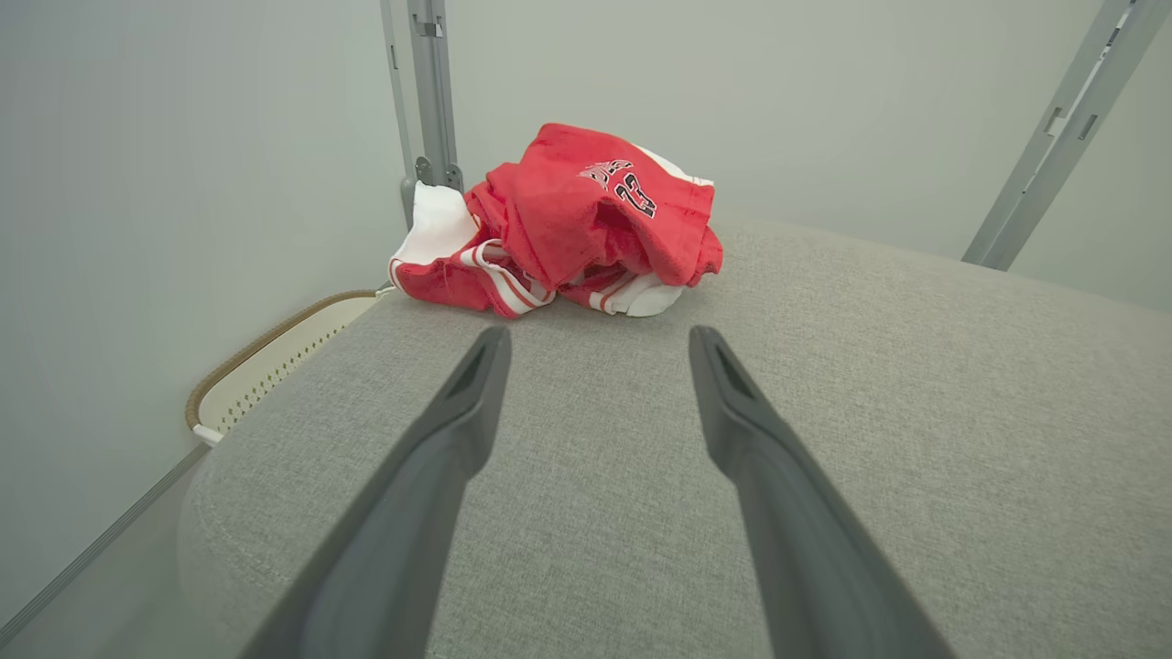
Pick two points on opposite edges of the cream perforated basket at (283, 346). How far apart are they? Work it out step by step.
Real size ≈ 26.9 cm
Edges: (191, 428), (346, 292)
Apparent size = √((346 − 191)² + (428 − 292)²) = 206 px
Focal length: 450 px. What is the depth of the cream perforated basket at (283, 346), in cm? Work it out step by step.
Depth = focal length × real size / apparent size = 450 × 26.9 / 206 = 58.8 cm
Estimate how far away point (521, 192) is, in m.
0.286
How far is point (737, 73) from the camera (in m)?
0.695
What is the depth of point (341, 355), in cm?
28.8
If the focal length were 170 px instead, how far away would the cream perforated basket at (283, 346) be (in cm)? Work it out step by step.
Depth = focal length × real size / apparent size = 170 × 26.9 / 206 = 22.2 cm
